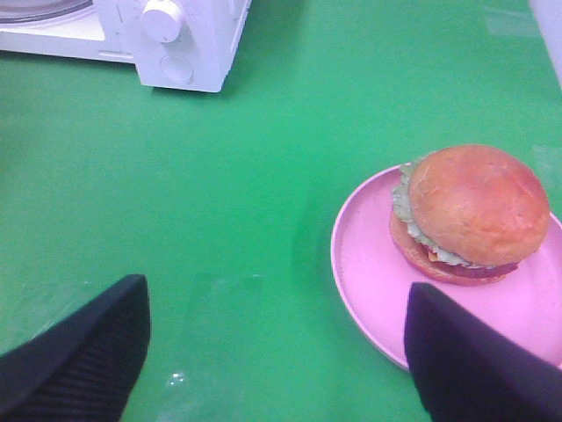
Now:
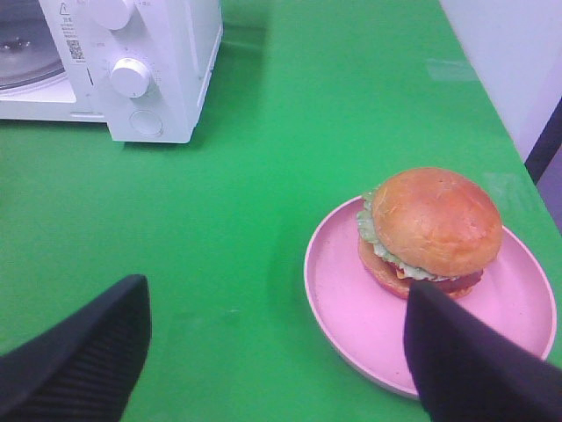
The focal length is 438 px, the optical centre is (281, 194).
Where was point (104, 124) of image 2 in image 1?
[133, 65]
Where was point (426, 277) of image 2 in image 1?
[460, 263]
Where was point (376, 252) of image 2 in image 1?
[409, 232]
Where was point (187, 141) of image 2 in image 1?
[218, 90]
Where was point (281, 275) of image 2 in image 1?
[307, 243]
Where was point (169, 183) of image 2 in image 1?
[197, 134]
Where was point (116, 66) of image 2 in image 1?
[147, 6]
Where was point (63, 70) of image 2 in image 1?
[92, 3]
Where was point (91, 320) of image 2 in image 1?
on the gripper
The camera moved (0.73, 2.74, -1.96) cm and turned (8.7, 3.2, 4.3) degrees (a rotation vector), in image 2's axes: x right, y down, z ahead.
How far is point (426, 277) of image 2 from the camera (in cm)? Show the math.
Same point in image 1: (460, 263)
Lens distortion: small
With the camera's turn undone = (460, 263) rotated by (-8.7, -3.2, -4.3) degrees = (445, 318)
Shift in y = 318 - 277 = 41 px
Pixels from centre = 318 - 194 = 124 px
Depth = (focal length * move down - pixels from centre * move ahead) / shift = (438 * 2.74 - 124 * (-1.96)) / 41 = (1200.12 - (-243.04)) / 41 = 1443.16 / 41 = 35.2 cm
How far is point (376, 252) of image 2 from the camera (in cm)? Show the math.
Same point in image 1: (409, 232)
Lens distortion: small
With the camera's turn undone = (409, 232) rotated by (-8.7, -3.2, -4.3) degrees = (390, 290)
Shift in y = 290 - 252 = 38 px
Pixels from centre = 290 - 194 = 96 px
Depth = (focal length * move down - pixels from centre * move ahead) / shift = (438 * 2.74 - 96 * (-1.96)) / 38 = (1200.12 - (-188.16)) / 38 = 1388.28 / 38 = 36.5 cm
